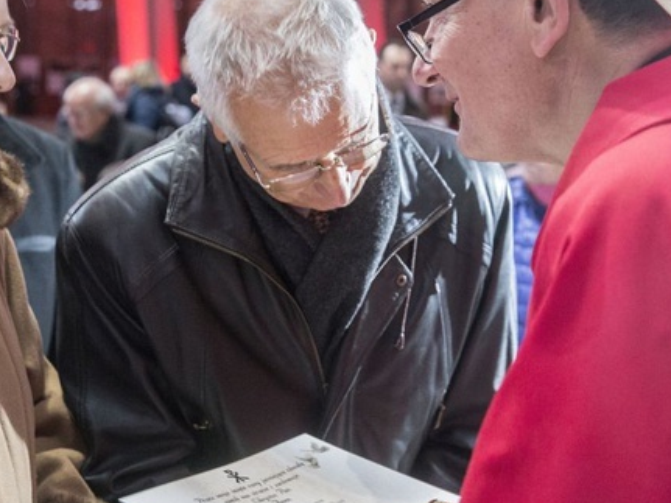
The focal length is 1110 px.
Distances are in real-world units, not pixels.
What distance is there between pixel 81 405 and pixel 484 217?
2.57ft

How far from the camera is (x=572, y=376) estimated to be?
3.22 ft

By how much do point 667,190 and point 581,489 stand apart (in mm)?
266

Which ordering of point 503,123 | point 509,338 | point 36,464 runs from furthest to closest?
point 509,338 > point 36,464 > point 503,123

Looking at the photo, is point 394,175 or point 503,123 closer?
point 503,123

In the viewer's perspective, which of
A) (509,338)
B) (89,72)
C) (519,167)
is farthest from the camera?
(89,72)

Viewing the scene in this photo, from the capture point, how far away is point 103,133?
240 inches

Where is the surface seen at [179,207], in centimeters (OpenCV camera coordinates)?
(-26, -7, 187)

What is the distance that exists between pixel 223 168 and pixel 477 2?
0.76 metres

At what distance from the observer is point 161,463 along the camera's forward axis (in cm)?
181

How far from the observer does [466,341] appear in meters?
2.03

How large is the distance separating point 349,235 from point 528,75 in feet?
2.31

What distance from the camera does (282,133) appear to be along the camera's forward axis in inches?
70.7

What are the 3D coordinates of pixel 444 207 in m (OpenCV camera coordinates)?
(0.19, -0.08, 1.95)

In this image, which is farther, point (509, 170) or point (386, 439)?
point (509, 170)

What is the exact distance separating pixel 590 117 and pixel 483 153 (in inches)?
7.3

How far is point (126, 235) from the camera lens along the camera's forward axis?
73.3 inches

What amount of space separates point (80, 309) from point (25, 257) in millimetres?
1503

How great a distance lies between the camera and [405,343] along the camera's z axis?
75.6 inches

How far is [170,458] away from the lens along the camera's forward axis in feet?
5.99

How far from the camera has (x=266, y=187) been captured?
1.86 meters

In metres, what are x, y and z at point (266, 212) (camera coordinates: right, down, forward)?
(-0.12, -0.07, 1.90)
